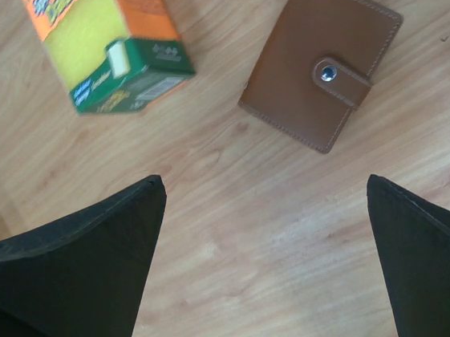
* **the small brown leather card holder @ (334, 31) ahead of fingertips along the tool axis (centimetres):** 12
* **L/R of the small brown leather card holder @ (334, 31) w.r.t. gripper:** right
